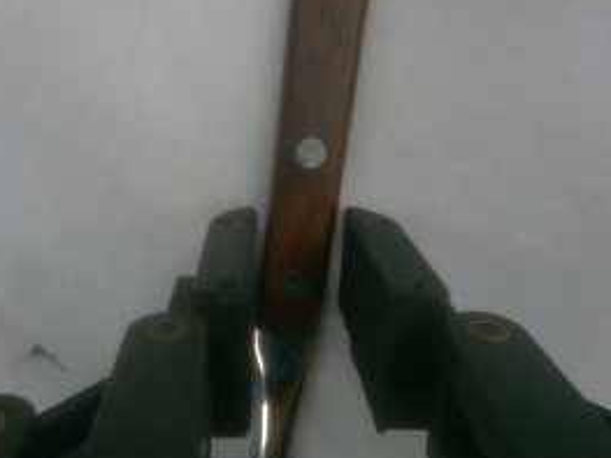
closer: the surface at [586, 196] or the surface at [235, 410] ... the surface at [235, 410]
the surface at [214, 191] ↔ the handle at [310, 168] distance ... 2.7 cm
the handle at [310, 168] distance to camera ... 9.3 cm
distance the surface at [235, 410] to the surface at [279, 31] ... 7.7 cm
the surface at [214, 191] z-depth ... 11.0 cm
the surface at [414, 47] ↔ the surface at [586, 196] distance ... 5.0 cm
